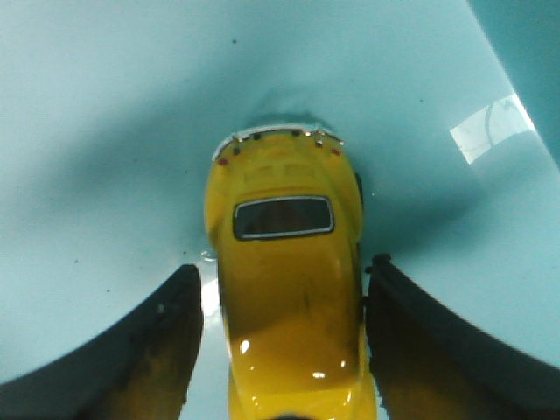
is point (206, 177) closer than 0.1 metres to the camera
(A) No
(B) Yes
(A) No
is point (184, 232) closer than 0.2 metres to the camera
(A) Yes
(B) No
(A) Yes
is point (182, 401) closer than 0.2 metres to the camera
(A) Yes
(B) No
(A) Yes
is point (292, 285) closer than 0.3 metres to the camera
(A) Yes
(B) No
(A) Yes
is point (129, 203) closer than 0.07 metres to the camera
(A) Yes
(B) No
(B) No
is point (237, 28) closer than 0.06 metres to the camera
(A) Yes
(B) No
(B) No
